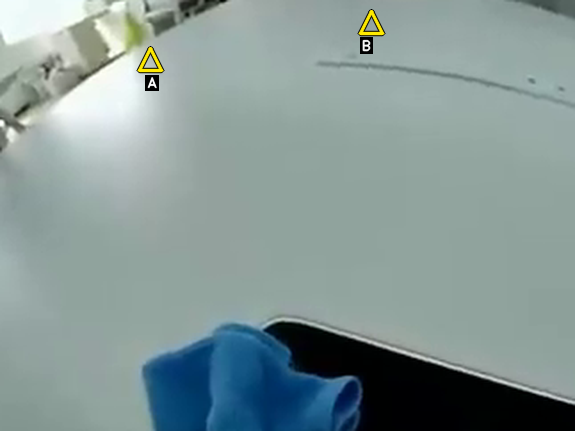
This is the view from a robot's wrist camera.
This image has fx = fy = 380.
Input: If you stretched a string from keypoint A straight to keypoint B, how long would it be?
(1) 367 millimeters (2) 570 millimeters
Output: (1) 367 millimeters
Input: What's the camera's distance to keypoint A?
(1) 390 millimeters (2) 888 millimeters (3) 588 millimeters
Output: (3) 588 millimeters
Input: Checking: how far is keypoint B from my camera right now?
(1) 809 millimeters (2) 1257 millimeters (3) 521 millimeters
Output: (3) 521 millimeters
